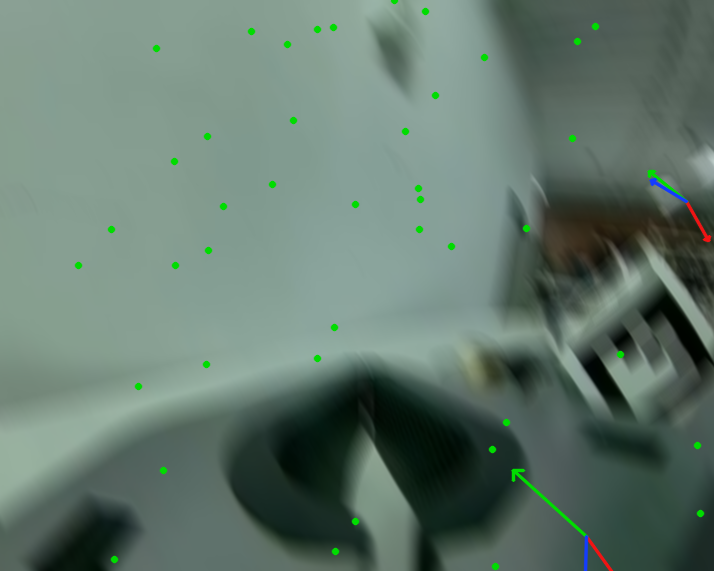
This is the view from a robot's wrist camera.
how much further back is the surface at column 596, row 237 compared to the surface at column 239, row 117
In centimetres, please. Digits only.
368.9
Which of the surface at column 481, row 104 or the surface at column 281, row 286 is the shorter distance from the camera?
surface at column 281, row 286
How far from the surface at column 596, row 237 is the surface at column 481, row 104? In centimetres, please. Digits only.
581.7
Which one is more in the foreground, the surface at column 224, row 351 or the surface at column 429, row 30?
surface at column 224, row 351
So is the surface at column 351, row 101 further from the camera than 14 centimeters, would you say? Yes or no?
yes
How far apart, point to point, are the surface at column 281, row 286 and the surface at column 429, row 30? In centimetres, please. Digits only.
64.2
